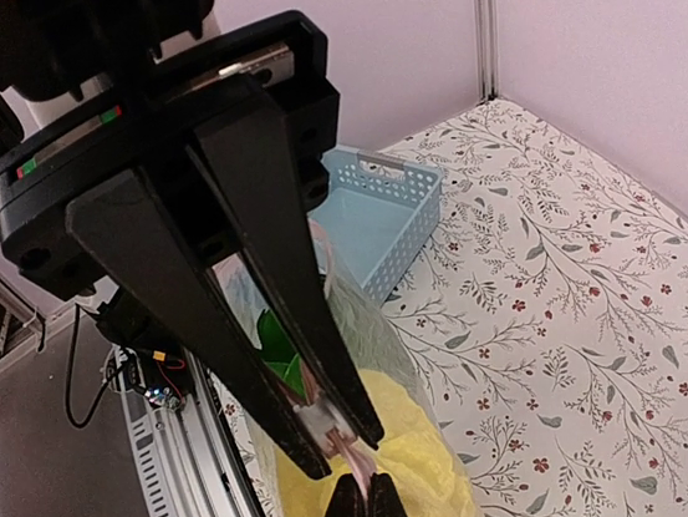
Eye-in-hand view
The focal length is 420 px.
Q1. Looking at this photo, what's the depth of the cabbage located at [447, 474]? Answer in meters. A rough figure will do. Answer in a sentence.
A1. The camera depth at the cabbage located at [447, 474] is 0.16 m.

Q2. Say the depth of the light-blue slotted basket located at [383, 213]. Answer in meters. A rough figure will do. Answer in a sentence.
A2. Looking through the camera, the light-blue slotted basket located at [383, 213] is about 0.64 m away.

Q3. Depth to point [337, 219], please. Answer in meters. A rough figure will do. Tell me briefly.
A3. The range from the camera to point [337, 219] is 0.65 m.

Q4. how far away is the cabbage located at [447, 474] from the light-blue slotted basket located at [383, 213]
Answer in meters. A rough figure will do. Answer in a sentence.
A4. Measured in 3D, the distance from the light-blue slotted basket located at [383, 213] to the cabbage located at [447, 474] is 0.50 m.

